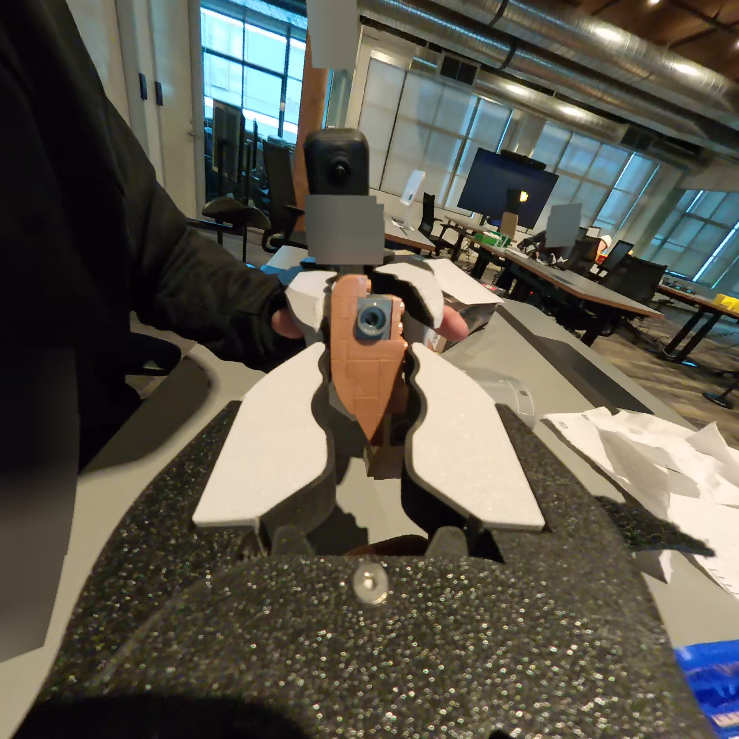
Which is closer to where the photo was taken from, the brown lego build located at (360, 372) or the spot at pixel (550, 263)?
The brown lego build located at (360, 372).
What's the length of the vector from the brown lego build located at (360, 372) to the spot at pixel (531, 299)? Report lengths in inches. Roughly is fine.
Just about 141 inches.
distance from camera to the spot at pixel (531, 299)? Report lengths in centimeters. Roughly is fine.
Approximately 320 centimeters.
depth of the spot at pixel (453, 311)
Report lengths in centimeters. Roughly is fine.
Somewhere near 23 centimeters.
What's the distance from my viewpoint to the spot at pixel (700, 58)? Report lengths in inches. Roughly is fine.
The spot at pixel (700, 58) sits about 145 inches away.
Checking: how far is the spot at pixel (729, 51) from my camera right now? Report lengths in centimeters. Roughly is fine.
Estimated at 341 centimeters.
